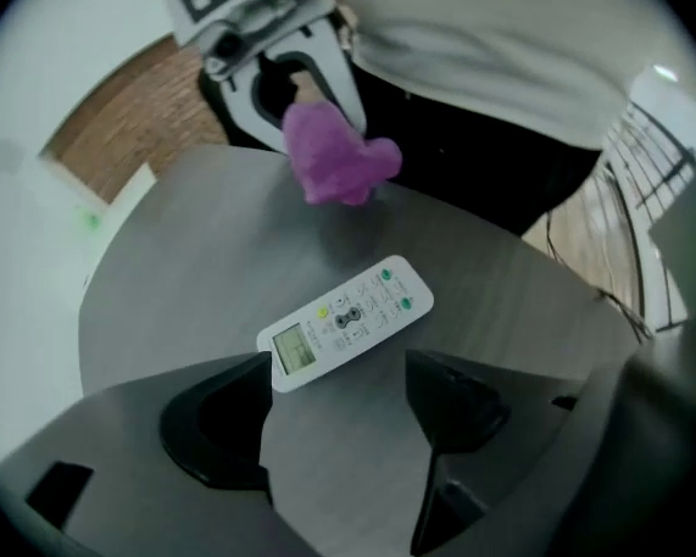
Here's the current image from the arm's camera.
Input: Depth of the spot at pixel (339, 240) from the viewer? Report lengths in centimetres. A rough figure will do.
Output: About 18 cm.
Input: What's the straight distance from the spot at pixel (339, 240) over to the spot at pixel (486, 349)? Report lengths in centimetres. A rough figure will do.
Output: About 16 cm.
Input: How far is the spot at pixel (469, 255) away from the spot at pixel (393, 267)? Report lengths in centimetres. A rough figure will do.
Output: About 8 cm.
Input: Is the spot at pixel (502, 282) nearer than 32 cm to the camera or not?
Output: Yes.
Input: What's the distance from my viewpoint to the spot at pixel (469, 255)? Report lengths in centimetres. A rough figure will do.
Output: About 15 cm.
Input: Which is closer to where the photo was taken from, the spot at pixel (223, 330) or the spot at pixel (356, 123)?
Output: The spot at pixel (356, 123).
